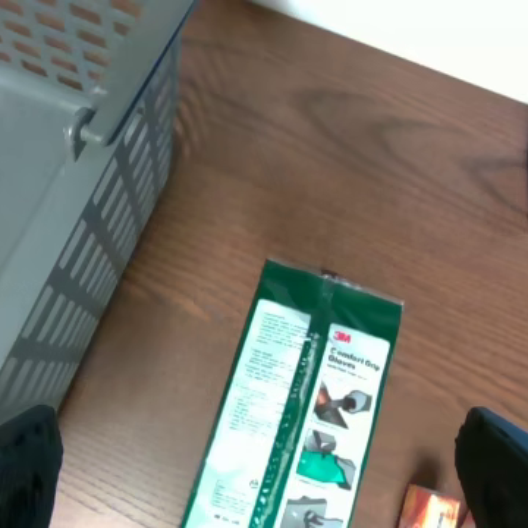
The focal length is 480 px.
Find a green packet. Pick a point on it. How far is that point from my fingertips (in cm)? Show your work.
Where the fingertips would meet: pixel (250, 433), depth ≈ 9.5 cm
Green packet: pixel (283, 464), depth ≈ 40.3 cm
Forward = object depth - fingertip depth = 40.3 - 9.5 = 30.8 cm
Right of the fingertips ≈ 2.5 cm
Down from the fingertips ≈ 13.6 cm
Total distance = √(forward² + right² + down²) = √(30.8² + 2.5² + 13.6²) = 33.8 cm
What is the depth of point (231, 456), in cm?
40.3
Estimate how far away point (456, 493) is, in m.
0.42
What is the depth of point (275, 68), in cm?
51.6
